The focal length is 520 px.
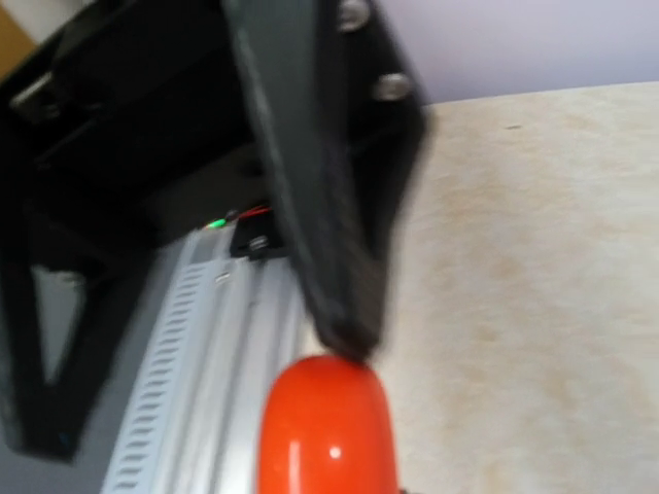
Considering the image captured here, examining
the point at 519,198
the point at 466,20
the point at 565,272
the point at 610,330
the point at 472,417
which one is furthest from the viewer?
the point at 466,20

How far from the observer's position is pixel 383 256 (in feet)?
0.290

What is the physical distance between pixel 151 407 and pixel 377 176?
338 mm

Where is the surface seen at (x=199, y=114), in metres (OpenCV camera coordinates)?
(-0.032, -0.034, 0.132)

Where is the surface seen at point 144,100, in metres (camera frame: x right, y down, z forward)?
(-0.045, -0.037, 0.126)

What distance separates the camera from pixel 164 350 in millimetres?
426

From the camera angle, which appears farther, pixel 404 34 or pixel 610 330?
pixel 404 34

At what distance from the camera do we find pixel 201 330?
1.428ft

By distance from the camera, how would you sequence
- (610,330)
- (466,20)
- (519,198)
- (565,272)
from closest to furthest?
(610,330) < (565,272) < (519,198) < (466,20)

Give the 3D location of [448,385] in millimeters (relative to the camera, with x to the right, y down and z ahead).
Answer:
(85, 95, 350)

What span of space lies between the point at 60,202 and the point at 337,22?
0.088 meters

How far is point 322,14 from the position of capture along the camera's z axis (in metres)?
0.082

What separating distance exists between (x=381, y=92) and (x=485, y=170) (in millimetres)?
445

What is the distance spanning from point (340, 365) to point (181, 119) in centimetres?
7.9

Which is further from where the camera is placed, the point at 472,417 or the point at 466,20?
the point at 466,20

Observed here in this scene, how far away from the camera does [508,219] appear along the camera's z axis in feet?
1.530

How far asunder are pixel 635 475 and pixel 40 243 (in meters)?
0.328

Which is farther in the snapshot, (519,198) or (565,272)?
(519,198)

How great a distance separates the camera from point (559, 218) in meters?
0.453

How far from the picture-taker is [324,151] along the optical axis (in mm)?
78

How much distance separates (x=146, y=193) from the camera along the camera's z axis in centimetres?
14.6

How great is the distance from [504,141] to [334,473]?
1.808 feet

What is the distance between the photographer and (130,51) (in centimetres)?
10.9
